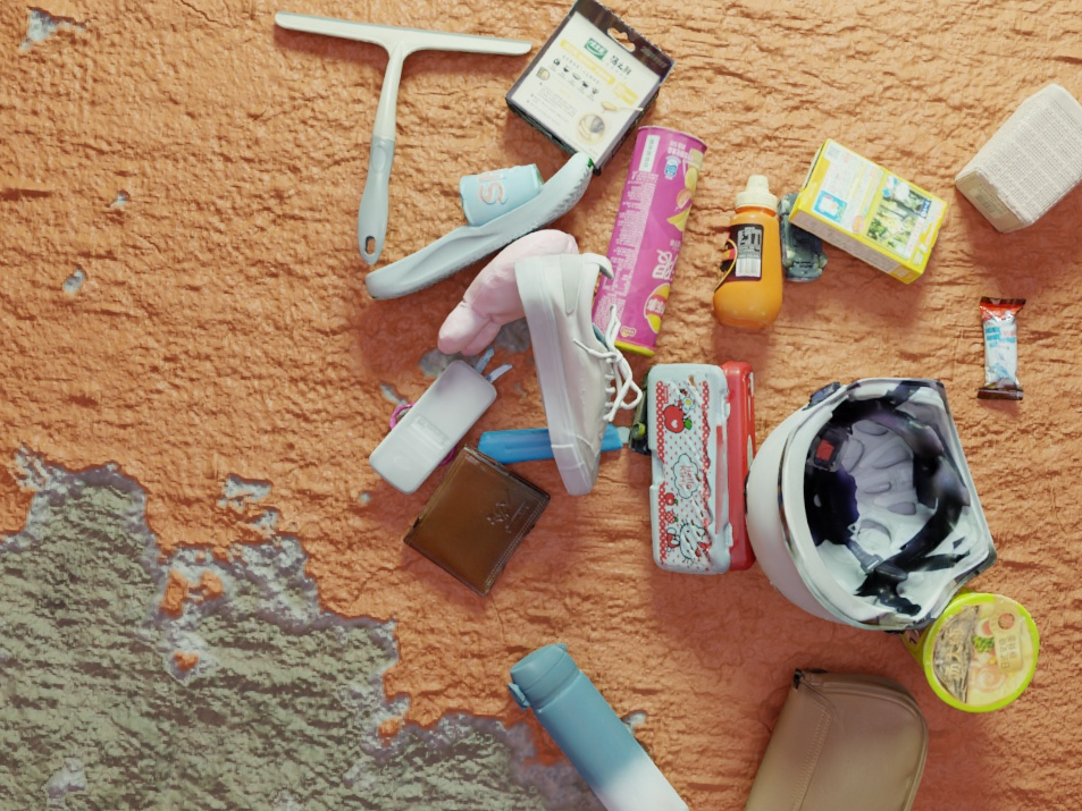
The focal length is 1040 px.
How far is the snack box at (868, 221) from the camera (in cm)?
101.6
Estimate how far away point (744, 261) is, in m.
0.98
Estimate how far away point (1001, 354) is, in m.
1.03
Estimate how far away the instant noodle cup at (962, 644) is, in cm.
100.1
